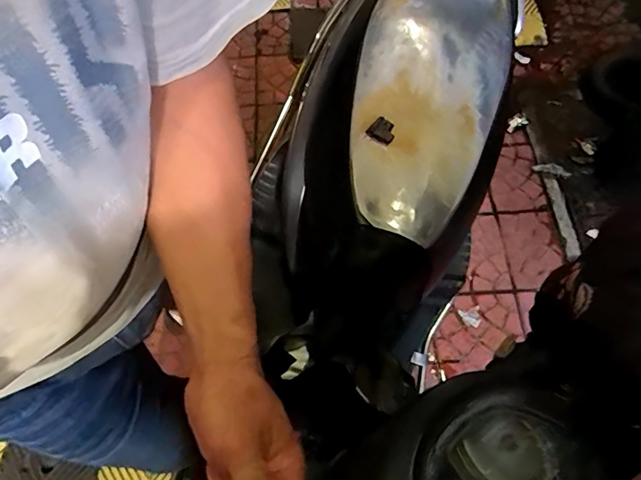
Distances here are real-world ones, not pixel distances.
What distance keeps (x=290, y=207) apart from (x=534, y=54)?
130.7cm

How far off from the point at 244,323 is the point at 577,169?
144.3 centimetres

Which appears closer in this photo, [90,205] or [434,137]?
[90,205]

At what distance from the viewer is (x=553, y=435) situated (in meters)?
0.36

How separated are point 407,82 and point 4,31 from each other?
0.65 metres

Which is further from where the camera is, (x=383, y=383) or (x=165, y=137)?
(x=383, y=383)

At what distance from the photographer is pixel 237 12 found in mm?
341

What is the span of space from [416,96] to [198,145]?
0.49 meters

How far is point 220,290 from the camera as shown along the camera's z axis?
367 mm

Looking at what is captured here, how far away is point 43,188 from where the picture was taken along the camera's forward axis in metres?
0.26

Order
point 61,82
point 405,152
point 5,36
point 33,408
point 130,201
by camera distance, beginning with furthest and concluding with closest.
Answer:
point 405,152, point 33,408, point 130,201, point 61,82, point 5,36

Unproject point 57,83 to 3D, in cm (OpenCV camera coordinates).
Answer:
(-13.2, -7.9, 23.1)

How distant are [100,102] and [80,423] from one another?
0.43 metres

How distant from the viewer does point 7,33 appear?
19.8 centimetres

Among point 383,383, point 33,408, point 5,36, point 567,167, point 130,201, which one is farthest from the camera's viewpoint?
point 567,167

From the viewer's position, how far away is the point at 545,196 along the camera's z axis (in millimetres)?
1472

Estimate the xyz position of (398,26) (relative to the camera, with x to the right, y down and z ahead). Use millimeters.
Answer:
(131, -361, 773)

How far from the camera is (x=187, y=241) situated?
0.37m

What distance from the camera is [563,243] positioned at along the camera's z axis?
4.590ft

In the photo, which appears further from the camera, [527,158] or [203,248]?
[527,158]

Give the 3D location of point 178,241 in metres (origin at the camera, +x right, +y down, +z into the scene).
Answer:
(-0.112, 0.000, 0.371)

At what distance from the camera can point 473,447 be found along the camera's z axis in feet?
1.11

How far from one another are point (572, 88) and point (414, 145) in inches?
49.96
